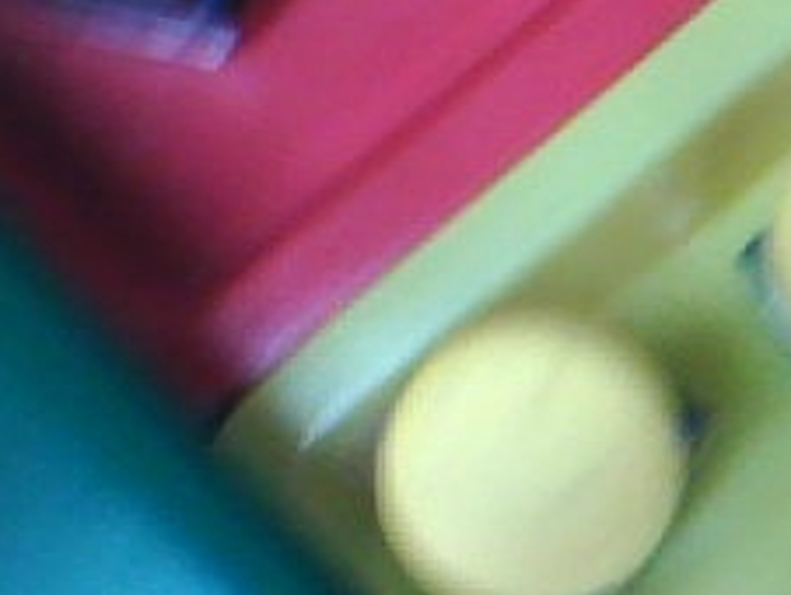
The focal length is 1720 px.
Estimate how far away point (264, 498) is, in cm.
23.3
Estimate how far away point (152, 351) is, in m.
0.264
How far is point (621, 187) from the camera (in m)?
0.267
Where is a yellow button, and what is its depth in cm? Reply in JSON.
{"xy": [530, 453], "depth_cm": 21.6}
